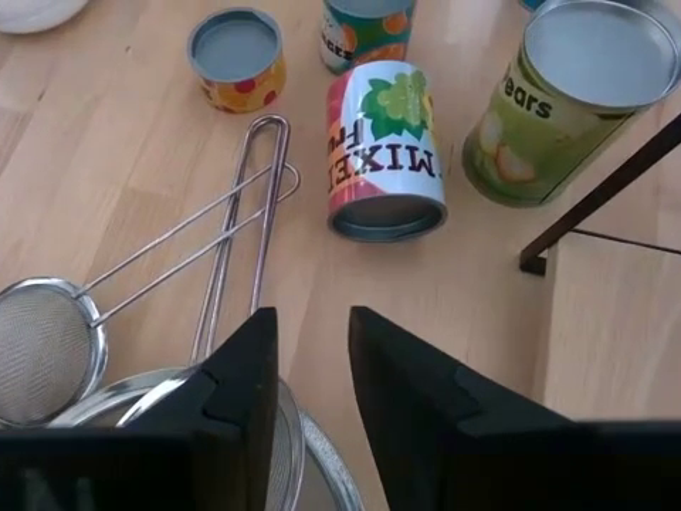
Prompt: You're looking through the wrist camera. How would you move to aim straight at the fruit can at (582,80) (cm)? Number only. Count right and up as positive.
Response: (12.3, 5.7)

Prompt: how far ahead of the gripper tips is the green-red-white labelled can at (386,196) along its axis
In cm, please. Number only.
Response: 12.9

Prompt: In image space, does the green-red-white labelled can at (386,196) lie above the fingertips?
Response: yes

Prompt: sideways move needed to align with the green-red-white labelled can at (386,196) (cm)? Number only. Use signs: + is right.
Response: 4.5

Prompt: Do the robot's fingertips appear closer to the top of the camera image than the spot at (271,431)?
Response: yes

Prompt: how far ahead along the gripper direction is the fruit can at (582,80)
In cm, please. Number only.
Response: 11.7

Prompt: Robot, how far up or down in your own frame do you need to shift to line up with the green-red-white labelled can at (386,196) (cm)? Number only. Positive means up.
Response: 0.2

